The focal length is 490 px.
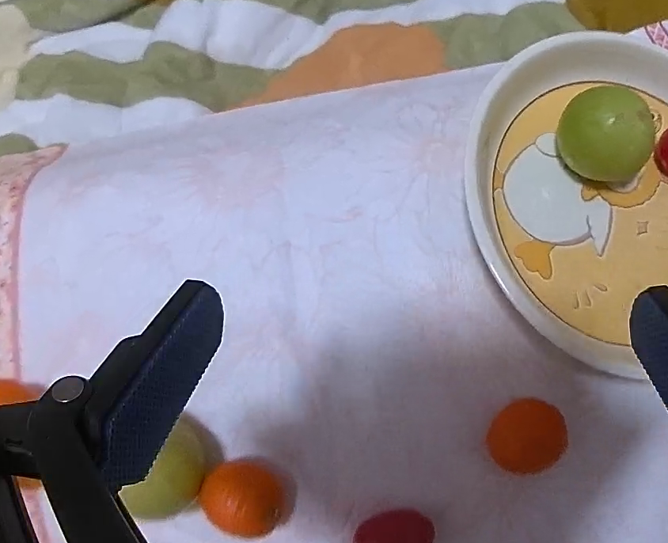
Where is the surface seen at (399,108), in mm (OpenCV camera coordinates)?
(37, -94, 269)

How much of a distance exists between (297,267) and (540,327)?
0.381ft

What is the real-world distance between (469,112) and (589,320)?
13.4 cm

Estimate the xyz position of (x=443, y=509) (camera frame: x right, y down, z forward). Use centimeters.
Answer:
(4.4, 11.4, 20.6)

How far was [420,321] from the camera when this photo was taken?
229 mm

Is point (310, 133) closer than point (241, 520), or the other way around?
point (241, 520)

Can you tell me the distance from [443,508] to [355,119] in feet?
0.692

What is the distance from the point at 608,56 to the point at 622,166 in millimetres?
83

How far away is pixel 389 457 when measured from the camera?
0.214m

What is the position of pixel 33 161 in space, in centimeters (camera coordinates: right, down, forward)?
(-21.2, -5.9, 28.7)

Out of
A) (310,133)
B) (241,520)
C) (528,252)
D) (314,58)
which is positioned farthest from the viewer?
(314,58)

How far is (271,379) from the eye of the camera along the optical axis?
227 millimetres

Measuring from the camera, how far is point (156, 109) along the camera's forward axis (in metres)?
0.427

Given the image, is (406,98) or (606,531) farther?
(406,98)

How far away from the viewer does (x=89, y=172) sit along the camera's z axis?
0.264 m

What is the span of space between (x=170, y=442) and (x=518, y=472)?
144mm

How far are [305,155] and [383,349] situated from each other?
109mm

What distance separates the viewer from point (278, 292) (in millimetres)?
237

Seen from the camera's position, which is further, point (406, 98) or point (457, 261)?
point (406, 98)

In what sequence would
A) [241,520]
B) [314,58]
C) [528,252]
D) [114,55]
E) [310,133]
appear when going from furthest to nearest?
[114,55] → [314,58] → [310,133] → [528,252] → [241,520]

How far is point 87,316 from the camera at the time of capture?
23.9cm

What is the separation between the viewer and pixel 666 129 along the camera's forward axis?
219 millimetres

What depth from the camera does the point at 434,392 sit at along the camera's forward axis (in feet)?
0.723
